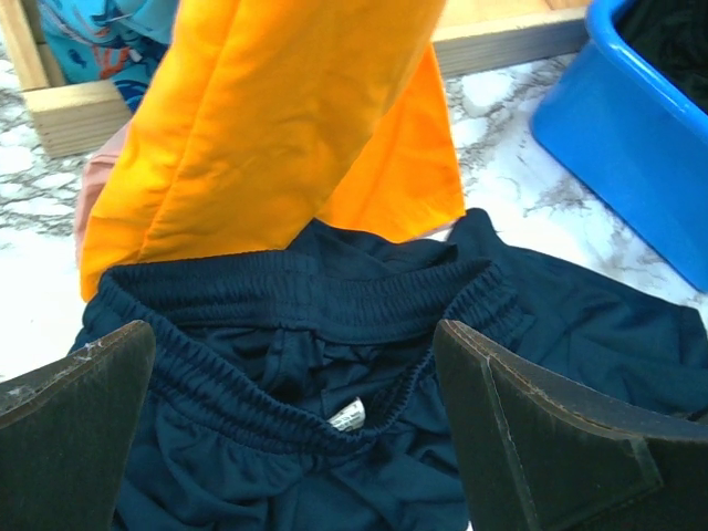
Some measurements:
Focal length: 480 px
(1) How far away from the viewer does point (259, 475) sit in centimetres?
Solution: 25.2cm.
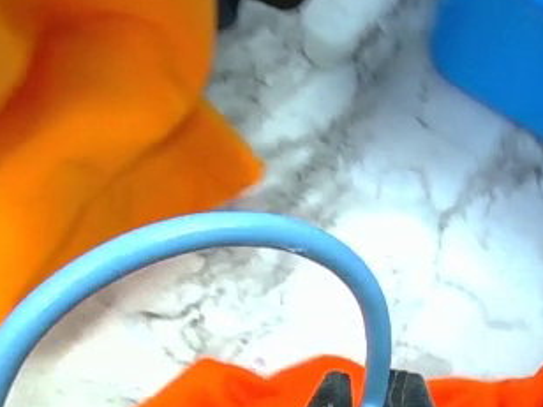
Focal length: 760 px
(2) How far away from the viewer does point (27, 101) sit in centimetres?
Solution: 27.4cm.
